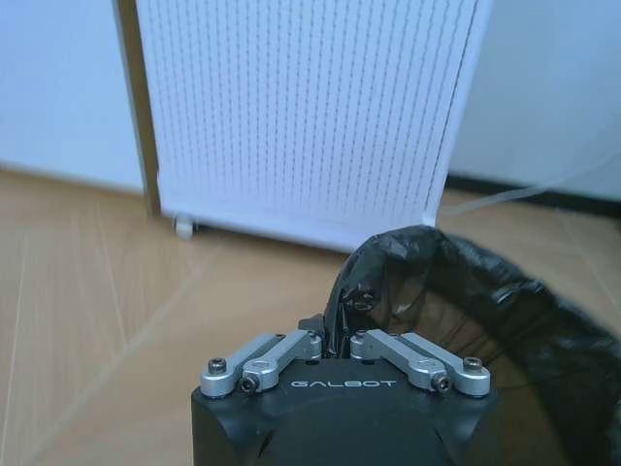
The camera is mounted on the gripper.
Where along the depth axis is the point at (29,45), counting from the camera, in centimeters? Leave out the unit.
72.8

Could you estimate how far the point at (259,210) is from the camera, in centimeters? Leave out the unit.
75.1

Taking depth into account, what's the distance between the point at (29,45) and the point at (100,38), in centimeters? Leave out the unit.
16.6

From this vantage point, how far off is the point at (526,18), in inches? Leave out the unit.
35.7

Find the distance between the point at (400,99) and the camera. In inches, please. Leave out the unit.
22.9

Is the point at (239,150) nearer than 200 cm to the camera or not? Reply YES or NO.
YES

